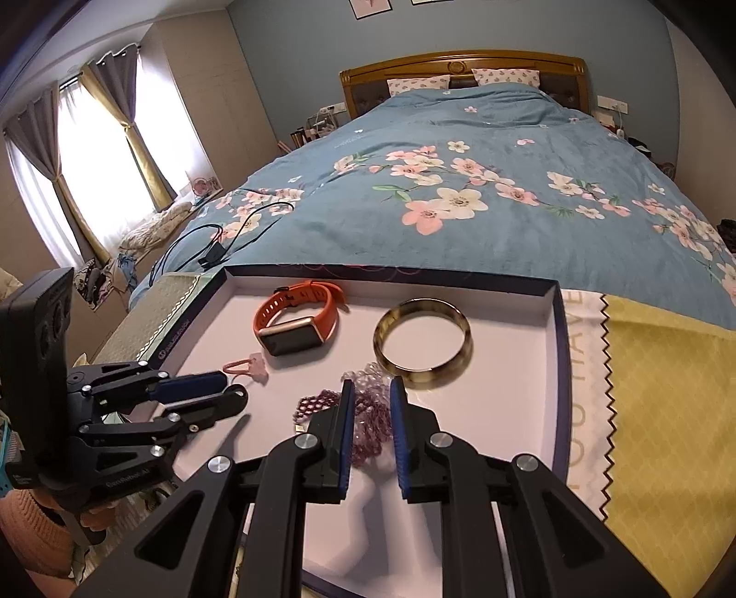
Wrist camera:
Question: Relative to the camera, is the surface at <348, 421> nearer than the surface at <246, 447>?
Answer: Yep.

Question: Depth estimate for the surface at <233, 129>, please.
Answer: Depth: 187.6 cm.

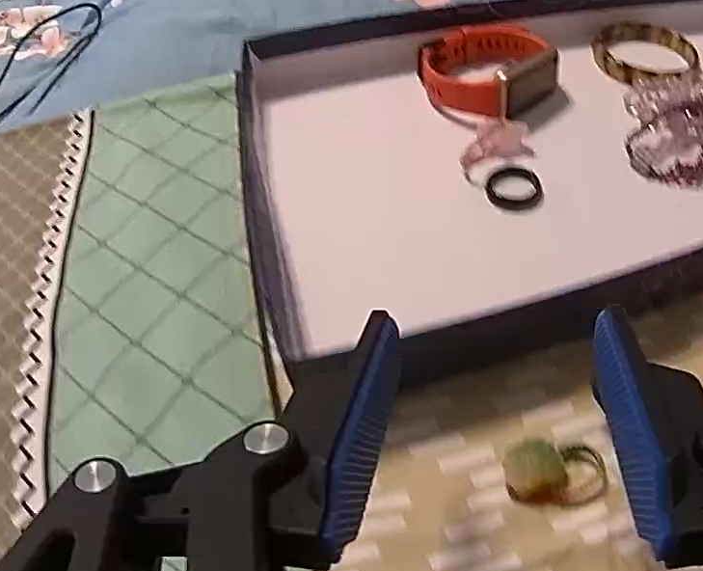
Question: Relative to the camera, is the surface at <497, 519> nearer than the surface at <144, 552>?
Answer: Nope.

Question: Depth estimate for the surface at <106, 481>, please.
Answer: Depth: 7.8 cm.

